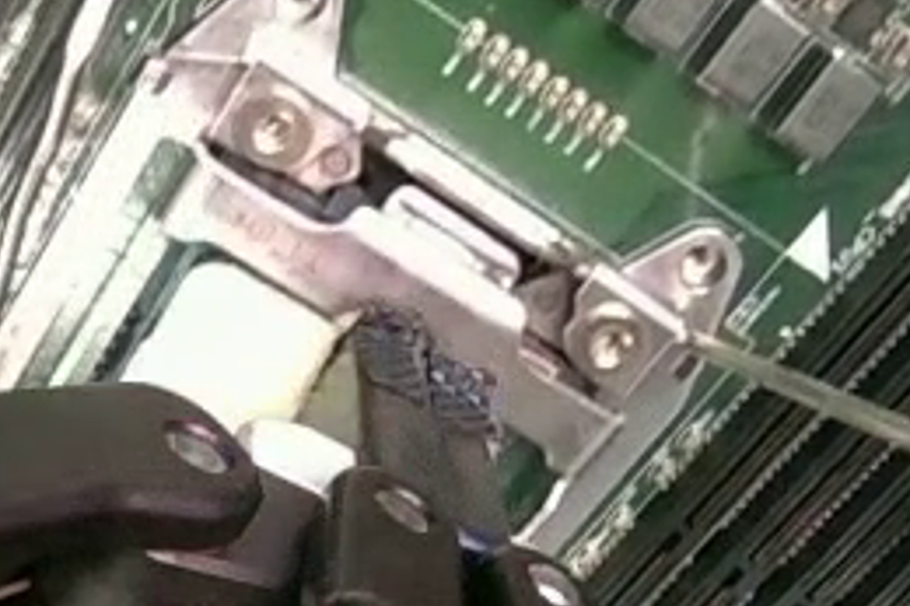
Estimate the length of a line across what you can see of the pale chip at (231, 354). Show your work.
Real span ~ 1.9 cm
Opposite edges: (162, 313), (303, 397)
Span in pixels = sqrt((303 - 162)**2 + (397 - 313)**2) = 164 px
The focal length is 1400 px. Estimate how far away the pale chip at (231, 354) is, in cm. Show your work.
Distance from the camera = focal length * real span / span in pixels = 1400 * 1.9 / 164 = 16.2 cm
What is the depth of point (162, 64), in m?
0.15
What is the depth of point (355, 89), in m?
0.15
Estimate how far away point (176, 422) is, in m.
0.12
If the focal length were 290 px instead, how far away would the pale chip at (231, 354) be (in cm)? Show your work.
Distance from the camera = focal length * real span / span in pixels = 290 * 1.9 / 164 = 3.4 cm
